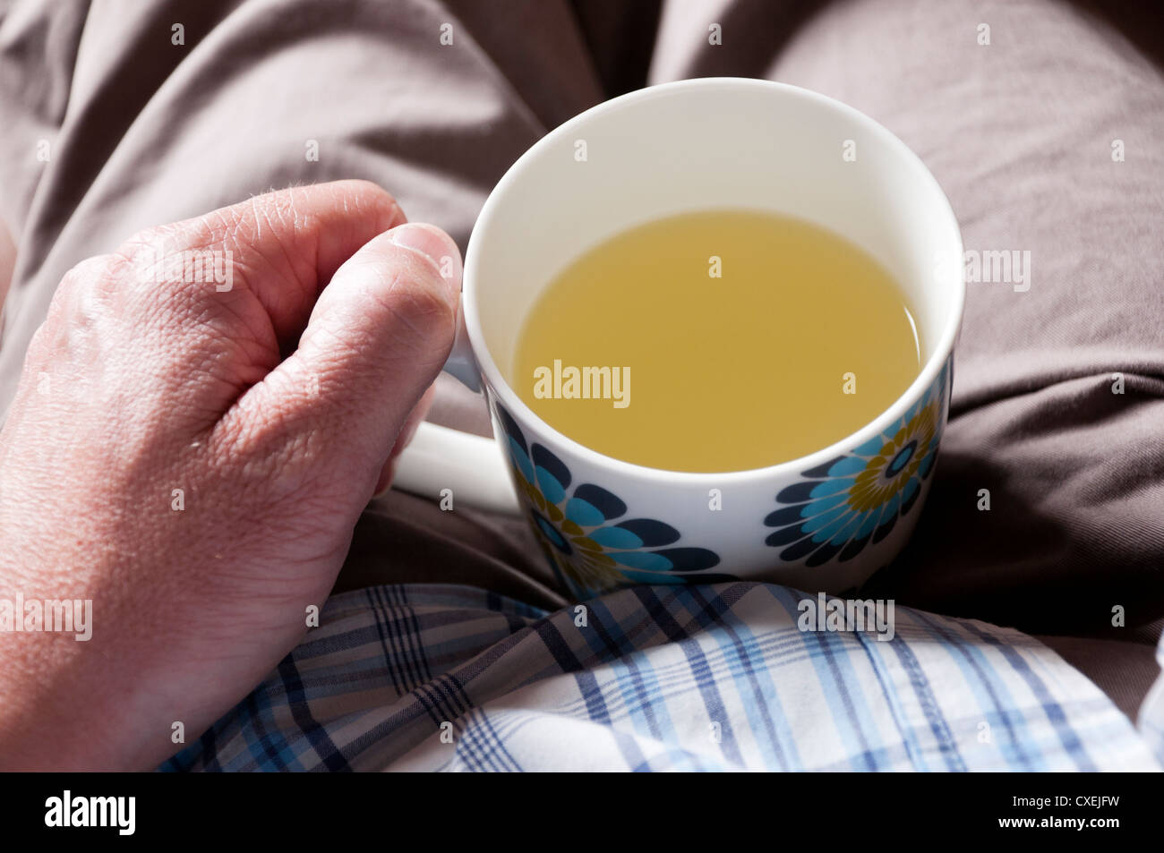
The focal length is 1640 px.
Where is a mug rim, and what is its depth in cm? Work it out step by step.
Position in the image: (737, 475)
Edges: (461, 297), (964, 297)
Size in the image = 964 - 461 = 503 px
Real size ≈ 8.5 cm
Depth = focal length · real size / size in the image = 1640 · 8.5 / 503 = 27.7 cm
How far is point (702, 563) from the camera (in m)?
0.288
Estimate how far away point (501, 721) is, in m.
0.286
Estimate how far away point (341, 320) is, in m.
0.290
